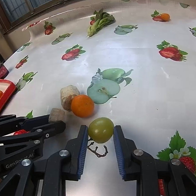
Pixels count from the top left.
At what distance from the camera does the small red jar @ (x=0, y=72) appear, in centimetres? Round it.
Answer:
39 centimetres
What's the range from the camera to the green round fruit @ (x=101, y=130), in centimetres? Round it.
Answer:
12 centimetres
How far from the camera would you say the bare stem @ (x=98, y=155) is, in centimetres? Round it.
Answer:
16 centimetres
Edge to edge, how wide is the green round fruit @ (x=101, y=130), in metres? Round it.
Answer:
0.03 metres
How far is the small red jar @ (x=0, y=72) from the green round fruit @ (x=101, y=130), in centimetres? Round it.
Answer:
50 centimetres
